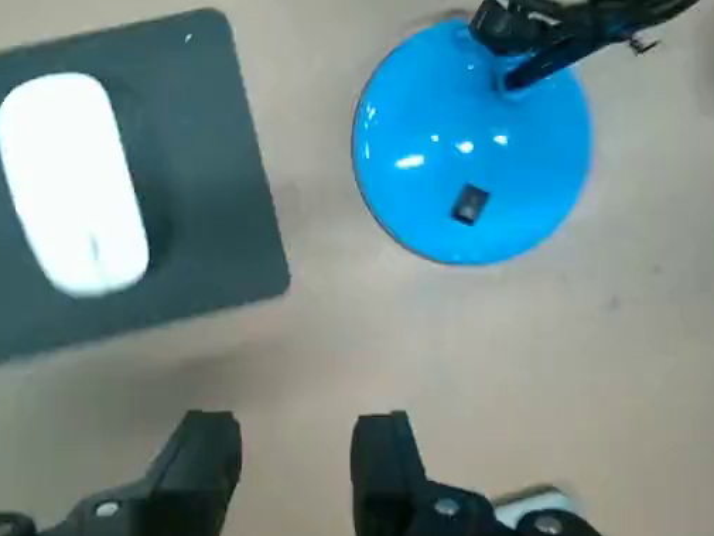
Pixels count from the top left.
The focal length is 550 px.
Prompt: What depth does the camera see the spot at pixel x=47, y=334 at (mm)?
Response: 297

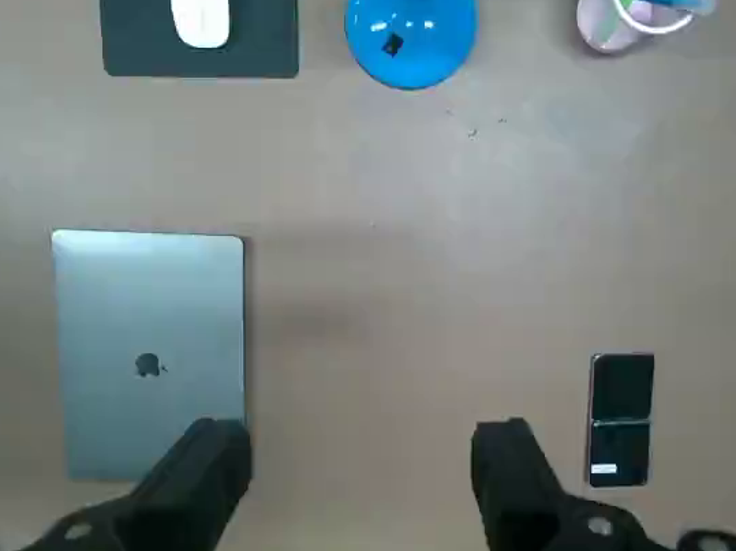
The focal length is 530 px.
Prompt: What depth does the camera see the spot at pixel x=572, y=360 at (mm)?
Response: 612

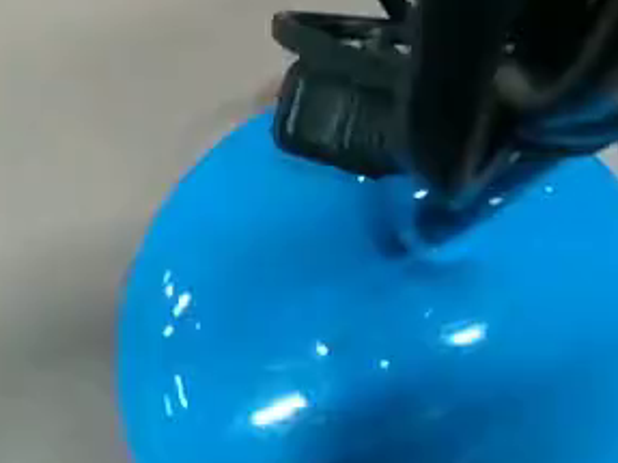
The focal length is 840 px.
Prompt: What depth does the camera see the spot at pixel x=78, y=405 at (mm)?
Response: 208

